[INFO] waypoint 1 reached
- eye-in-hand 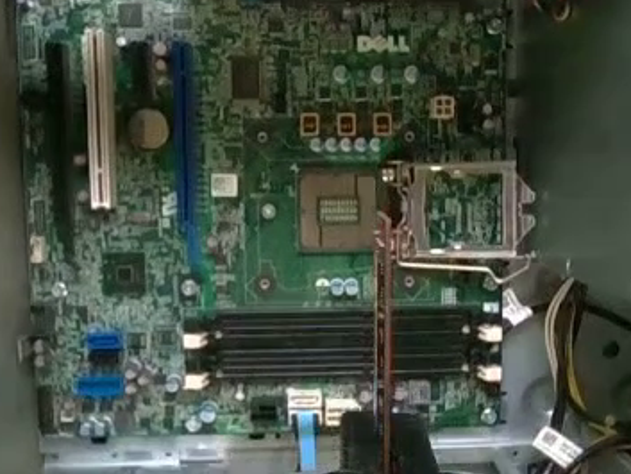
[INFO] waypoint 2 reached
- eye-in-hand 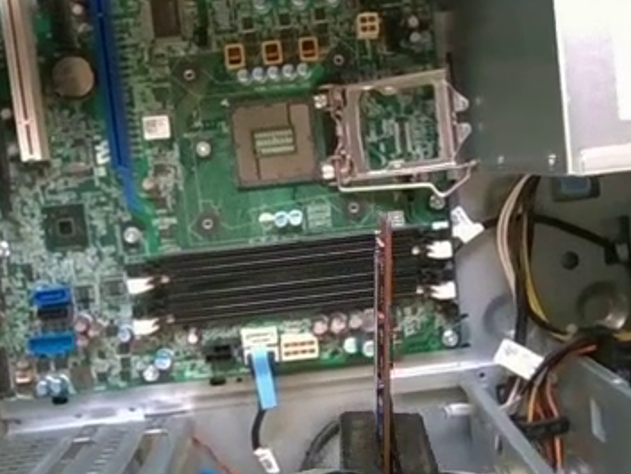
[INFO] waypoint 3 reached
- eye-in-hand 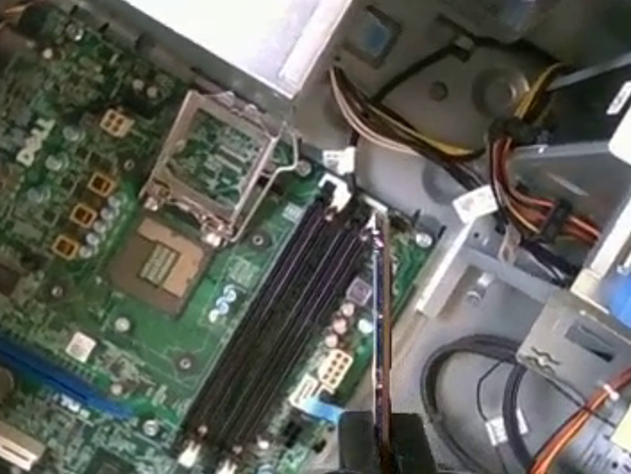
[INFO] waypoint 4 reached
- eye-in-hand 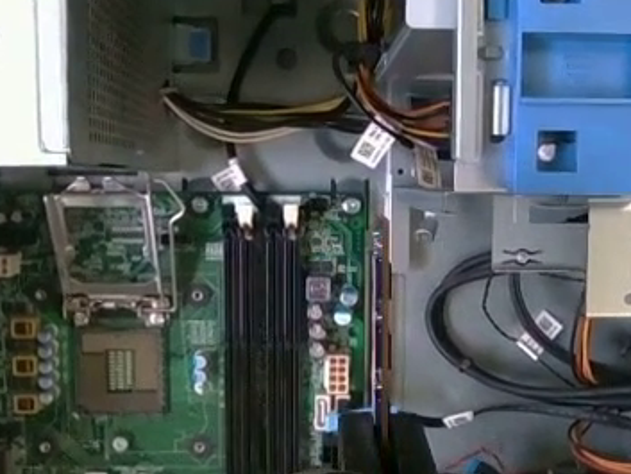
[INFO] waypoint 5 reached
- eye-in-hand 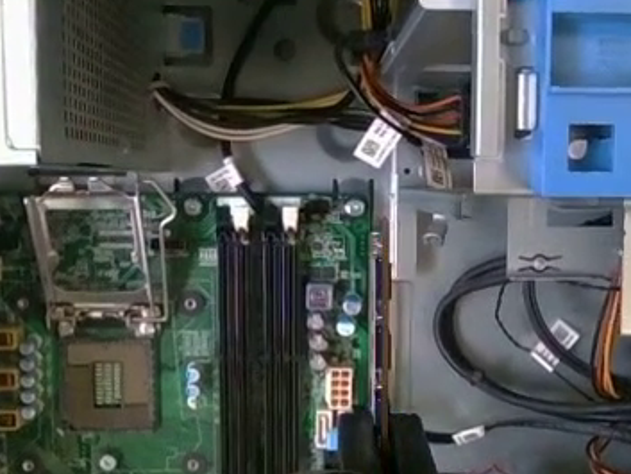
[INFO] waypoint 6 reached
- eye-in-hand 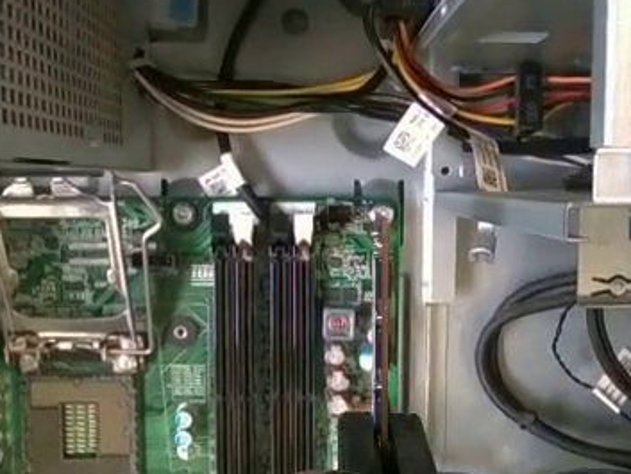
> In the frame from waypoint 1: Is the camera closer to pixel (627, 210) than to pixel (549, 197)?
yes
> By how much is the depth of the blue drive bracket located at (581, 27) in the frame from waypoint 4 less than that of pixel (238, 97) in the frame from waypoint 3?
151 millimetres
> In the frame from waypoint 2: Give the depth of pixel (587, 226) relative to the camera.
379 millimetres
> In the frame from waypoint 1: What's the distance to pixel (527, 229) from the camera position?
341 millimetres
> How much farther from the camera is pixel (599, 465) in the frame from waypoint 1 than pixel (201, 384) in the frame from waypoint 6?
94 millimetres
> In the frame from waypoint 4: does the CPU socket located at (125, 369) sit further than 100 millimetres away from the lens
yes
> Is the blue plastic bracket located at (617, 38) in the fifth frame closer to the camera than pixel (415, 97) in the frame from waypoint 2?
yes
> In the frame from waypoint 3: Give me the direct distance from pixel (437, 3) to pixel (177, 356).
229 millimetres
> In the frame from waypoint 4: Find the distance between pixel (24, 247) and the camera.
339 millimetres
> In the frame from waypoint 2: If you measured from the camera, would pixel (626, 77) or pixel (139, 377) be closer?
pixel (626, 77)
